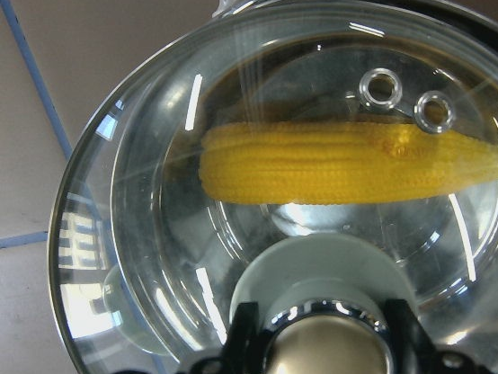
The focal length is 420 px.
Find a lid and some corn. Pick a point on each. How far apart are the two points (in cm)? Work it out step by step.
Lid: at (376, 115), depth ~ 22.6 cm
Corn: at (322, 164), depth ~ 22.3 cm
Gap in the image plane ~ 4.0 cm
Depth gap = 22.6 - 22.3 = 0.3 cm
Straight-line distance = sqrt(gap in the image plane**2 + depth gap**2) = sqrt(4.0**2 + 0.3**2) = 4.0 cm
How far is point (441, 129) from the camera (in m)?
0.220
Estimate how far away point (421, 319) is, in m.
0.261
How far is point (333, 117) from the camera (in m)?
0.228
